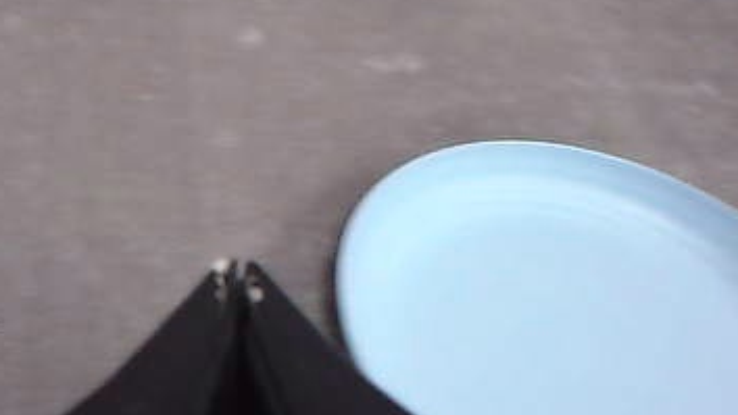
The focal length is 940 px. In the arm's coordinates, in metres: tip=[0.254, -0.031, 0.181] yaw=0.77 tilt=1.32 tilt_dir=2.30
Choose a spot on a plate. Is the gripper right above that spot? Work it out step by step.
Plate: at (597, 332)
Where the gripper would land: below the picture
Error right in the picture: about 0.164 m
Error up in the picture: about 0.157 m
Picture right, in the arm's axes = (cos(yaw), sin(yaw)) = (cos(0.77), sin(0.77)) = (0.718, 0.696)
Picture up, in the arm's axes = (-sin(yaw), cos(yaw)) = (-0.696, 0.718)
Move = error right * picture right + error up * picture up = 0.164 * (0.718, 0.696) + 0.157 * (-0.696, 0.718) = (0.008, 0.227) m
Target = tip + move = (0.254, -0.031) + (0.008, 0.227) = (0.262, 0.196) m
Length of the move = sqrt(0.008^2 + 0.227^2) = 0.227 m
Lined up (within 0.02 m)? 0.227 >= 0.02, so no
